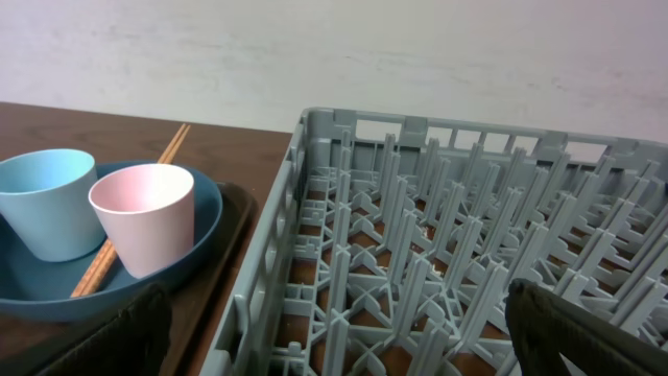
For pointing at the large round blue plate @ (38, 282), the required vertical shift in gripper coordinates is down.
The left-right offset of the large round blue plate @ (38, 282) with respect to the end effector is 25.0 cm left.
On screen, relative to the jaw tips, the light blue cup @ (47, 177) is higher.
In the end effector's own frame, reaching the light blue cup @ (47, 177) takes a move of 26.4 cm left, 5.0 cm down and 21.2 cm forward.
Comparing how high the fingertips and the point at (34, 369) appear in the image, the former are higher.
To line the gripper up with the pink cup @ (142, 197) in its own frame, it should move 17.2 cm left and 6.5 cm down.
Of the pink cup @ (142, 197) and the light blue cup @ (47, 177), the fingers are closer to the pink cup.
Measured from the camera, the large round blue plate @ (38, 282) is 28.5 cm away.
